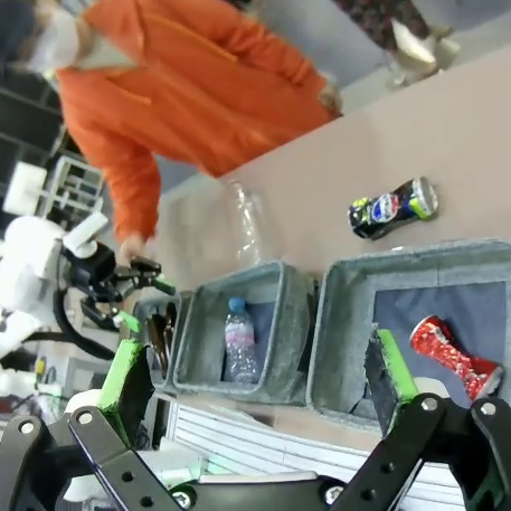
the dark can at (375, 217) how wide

4.9 cm

